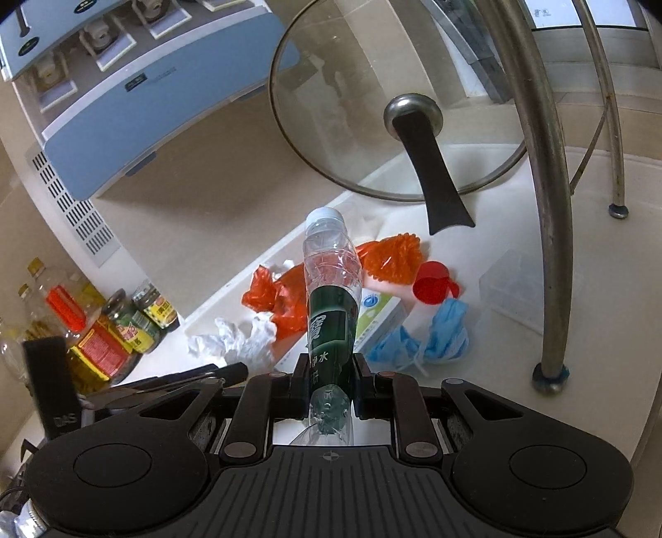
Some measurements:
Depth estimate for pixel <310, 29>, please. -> ~35.1 centimetres
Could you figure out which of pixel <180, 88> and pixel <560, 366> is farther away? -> pixel <180, 88>
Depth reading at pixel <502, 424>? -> ~6.0 centimetres
